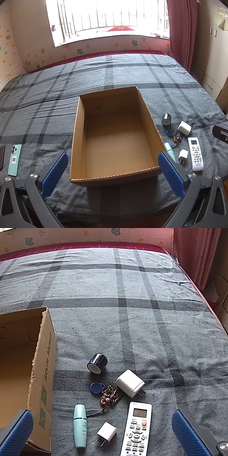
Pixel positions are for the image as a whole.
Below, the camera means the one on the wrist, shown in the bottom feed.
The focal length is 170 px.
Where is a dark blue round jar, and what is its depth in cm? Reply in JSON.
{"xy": [96, 363], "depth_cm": 37.3}
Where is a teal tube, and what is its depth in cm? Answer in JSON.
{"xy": [80, 425], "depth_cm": 30.1}
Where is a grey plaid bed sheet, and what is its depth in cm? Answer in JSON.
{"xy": [134, 302], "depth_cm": 55.6}
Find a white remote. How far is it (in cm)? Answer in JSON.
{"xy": [136, 434], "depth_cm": 29.5}
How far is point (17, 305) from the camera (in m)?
0.551
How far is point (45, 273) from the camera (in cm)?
68.8
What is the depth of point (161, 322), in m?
0.498
